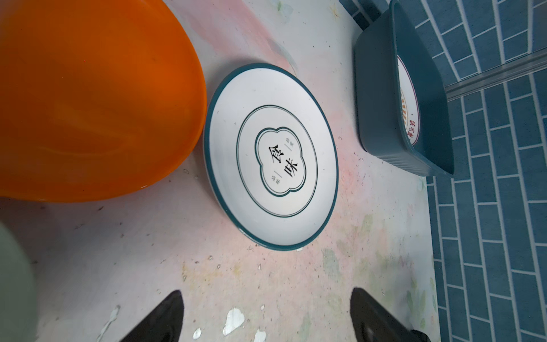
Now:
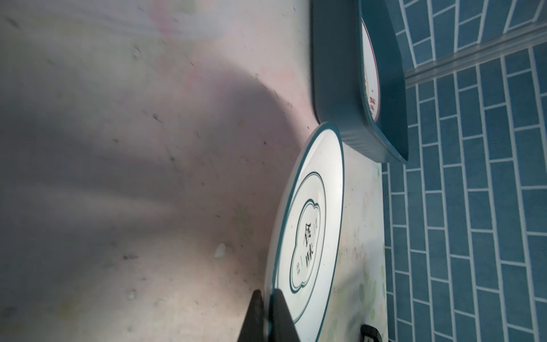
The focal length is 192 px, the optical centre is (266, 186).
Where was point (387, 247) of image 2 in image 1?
[437, 260]
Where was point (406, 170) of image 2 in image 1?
[454, 182]
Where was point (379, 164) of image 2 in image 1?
[423, 177]
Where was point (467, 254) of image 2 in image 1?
[531, 269]
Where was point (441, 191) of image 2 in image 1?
[496, 202]
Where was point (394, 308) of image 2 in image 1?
[448, 324]
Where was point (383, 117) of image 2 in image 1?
[425, 134]
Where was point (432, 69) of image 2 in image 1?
[479, 80]
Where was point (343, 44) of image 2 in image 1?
[383, 90]
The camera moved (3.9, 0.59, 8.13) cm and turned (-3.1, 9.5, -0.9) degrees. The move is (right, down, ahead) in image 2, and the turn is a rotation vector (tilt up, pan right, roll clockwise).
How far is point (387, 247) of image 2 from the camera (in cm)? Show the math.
Match in image 1: (437, 260)
Lens distortion: small, but non-square pixels can throw off triangulation
Depth ≈ 59.5 cm
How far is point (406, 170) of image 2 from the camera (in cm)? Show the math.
Match in image 1: (454, 182)
Lens distortion: small
With the camera's turn undone = (454, 182) rotated by (3.1, -9.5, 0.9) degrees = (400, 175)
Parallax in x = 400 − 406 = -6 px, too small to triangulate
Depth ≈ 58.0 cm
